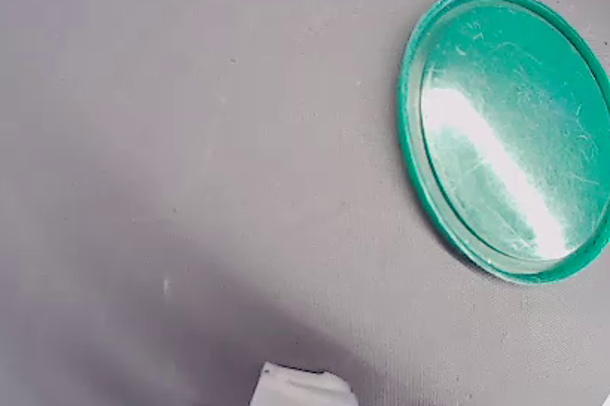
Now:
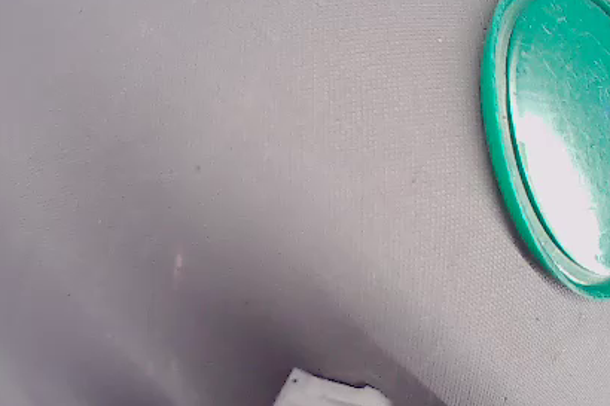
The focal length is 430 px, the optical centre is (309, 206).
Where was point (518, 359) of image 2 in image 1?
[461, 342]
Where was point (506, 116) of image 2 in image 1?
[421, 138]
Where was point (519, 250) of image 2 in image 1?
[445, 249]
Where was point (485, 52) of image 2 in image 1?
[399, 85]
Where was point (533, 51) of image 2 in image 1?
[445, 74]
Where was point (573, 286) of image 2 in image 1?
[504, 275]
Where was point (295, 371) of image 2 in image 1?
[266, 364]
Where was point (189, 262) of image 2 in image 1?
[173, 284]
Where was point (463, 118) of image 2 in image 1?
[383, 145]
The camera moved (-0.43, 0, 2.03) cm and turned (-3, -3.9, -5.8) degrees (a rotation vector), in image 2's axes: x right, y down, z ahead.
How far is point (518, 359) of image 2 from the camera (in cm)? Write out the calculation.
Match in image 1: (461, 342)
Lens distortion: too large to triangulate
Depth by eye ≈ 7.6 cm
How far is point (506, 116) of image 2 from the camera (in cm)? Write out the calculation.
Match in image 1: (421, 138)
Lens distortion: too large to triangulate
Depth by eye ≈ 7.3 cm
